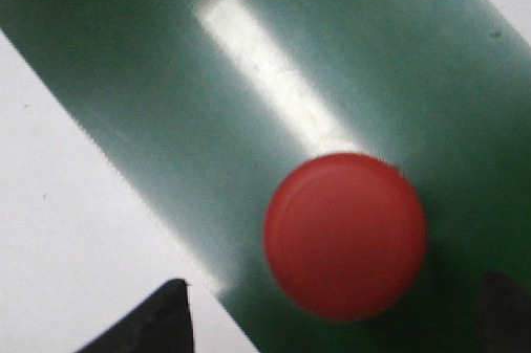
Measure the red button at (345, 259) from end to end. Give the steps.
True size ≈ 4.0 cm
Edges: (345, 153), (345, 320)
Apparent size = 320 - 153 = 167 px
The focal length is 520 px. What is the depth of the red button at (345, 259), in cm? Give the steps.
Depth = focal length · true size / apparent size = 520 · 4.0 / 167 = 12.5 cm
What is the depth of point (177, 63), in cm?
20.1
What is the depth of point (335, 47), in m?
0.198
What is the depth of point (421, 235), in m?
0.124
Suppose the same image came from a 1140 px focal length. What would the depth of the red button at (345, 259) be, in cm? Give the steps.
Depth = focal length · true size / apparent size = 1140 · 4.0 / 167 = 27.3 cm
